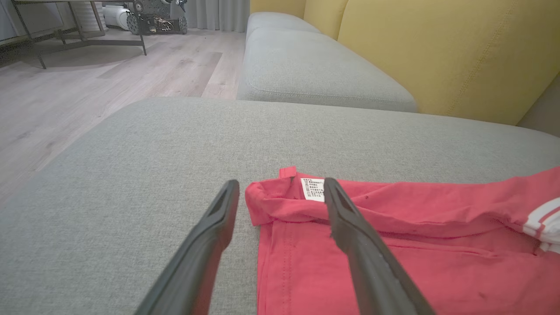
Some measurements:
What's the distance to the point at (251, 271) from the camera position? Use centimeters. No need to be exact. 17 cm
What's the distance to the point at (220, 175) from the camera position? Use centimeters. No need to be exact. 24 cm
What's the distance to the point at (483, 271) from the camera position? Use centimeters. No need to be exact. 17 cm
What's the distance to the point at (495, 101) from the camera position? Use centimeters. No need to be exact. 58 cm
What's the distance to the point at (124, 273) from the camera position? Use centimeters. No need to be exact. 16 cm
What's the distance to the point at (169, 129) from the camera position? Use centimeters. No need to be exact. 32 cm
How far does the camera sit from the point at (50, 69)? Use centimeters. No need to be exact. 140 cm
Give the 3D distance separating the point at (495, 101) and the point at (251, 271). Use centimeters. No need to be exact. 81 cm
